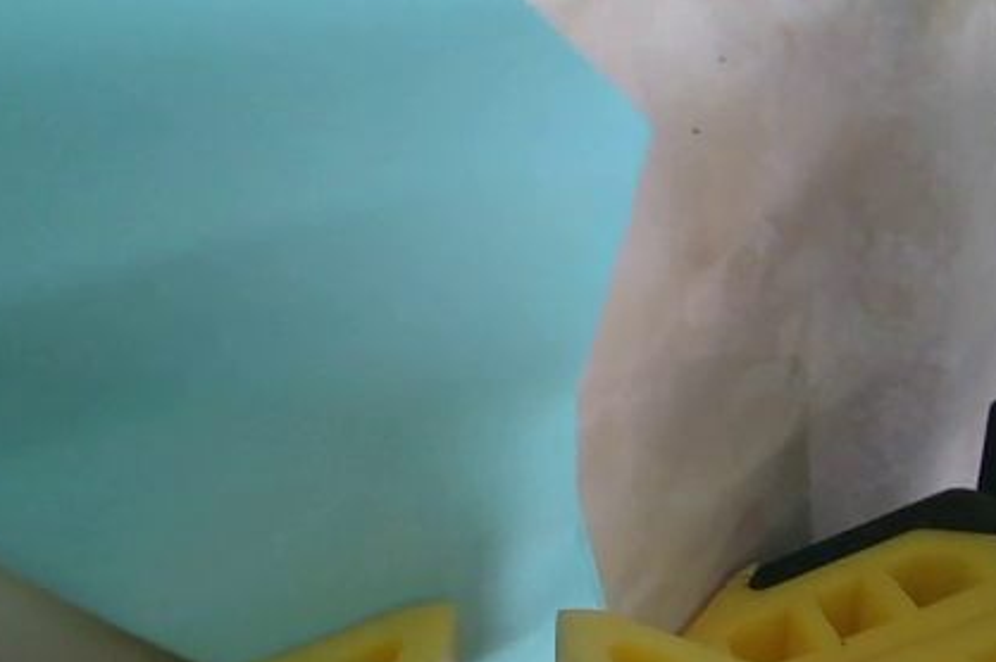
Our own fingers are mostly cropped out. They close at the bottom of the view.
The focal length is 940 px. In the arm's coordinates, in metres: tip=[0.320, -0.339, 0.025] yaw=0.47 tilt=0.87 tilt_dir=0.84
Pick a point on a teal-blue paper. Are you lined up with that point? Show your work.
Teal-blue paper: at (191, 201)
Going straight down, the gripper lands at: (453, 625)
Gap right in the picture ≈ -0.027 m
Gap up in the picture ≈ 0.045 m
Picture right, in the arm's axes = (cos(yaw), sin(yaw)) = (cos(0.47), sin(0.47)) = (0.892, 0.453)
Picture up, in the arm's axes = (-sin(yaw), cos(yaw)) = (-0.453, 0.892)
Move = gap right × picture right + gap up × picture up = -0.027 × (0.892, 0.453) + 0.045 × (-0.453, 0.892) = (-0.044, 0.028) m
Target = tip + move = (0.320, -0.339) + (-0.044, 0.028) = (0.276, -0.311) m
Length of the move = √((-0.044)² + 0.028²) = 0.052 m
Lined up (within 0.02 m)? 0.052 ≥ 0.02, so no
